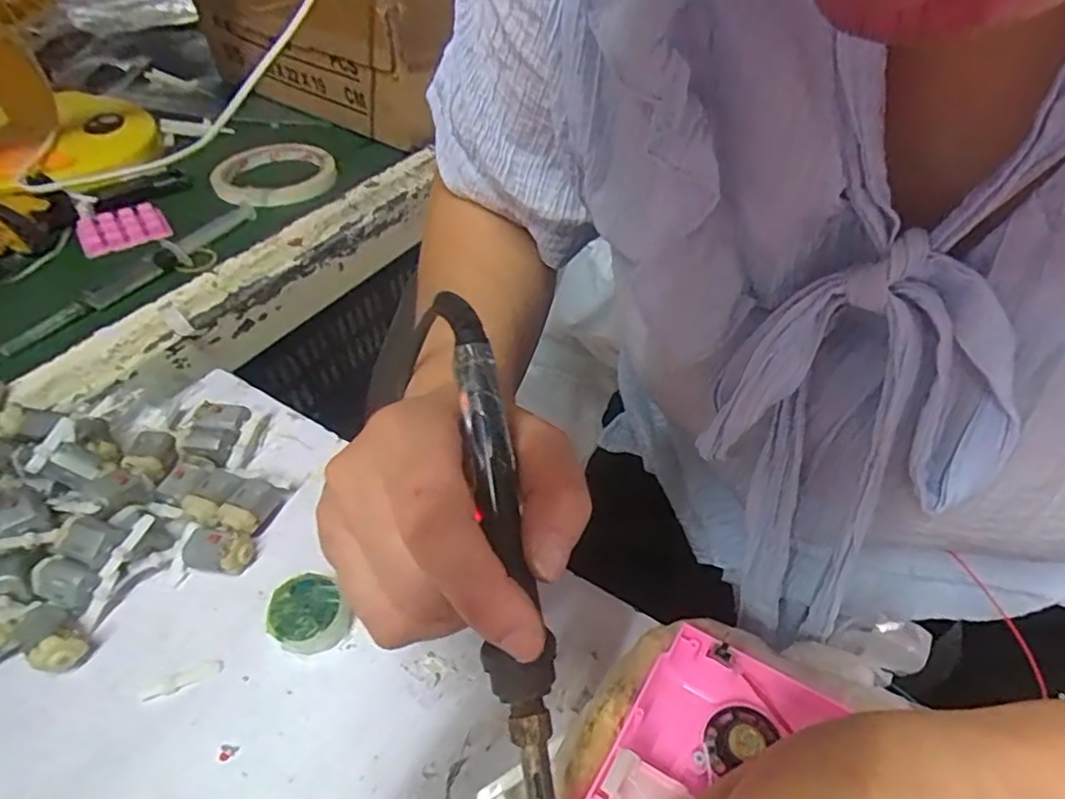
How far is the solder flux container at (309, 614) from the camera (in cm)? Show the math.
Opposite edges: (265, 615), (352, 615)
Real size ≈ 3.9 cm
Apparent size = 352 - 265 = 87 px
Focal length ≈ 630 px
Distance from the camera = focal length × real size / apparent size = 630 × 3.9 / 87 = 28.2 cm
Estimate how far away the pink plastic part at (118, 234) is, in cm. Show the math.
Opposite edges: (77, 240), (166, 218)
Real size ≈ 7.0 cm
Apparent size = √((166 - 77)² + (240 - 218)²) = 92 px
Distance from the camera = focal length × real size / apparent size = 630 × 7.0 / 92 = 47.9 cm
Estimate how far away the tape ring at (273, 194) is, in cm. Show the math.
Opposite edges: (210, 185), (336, 164)
Real size ≈ 11.0 cm
Apparent size = √((336 - 210)² + (185 - 164)²) = 128 px
Distance from the camera = focal length × real size / apparent size = 630 × 11.0 / 128 = 54.1 cm
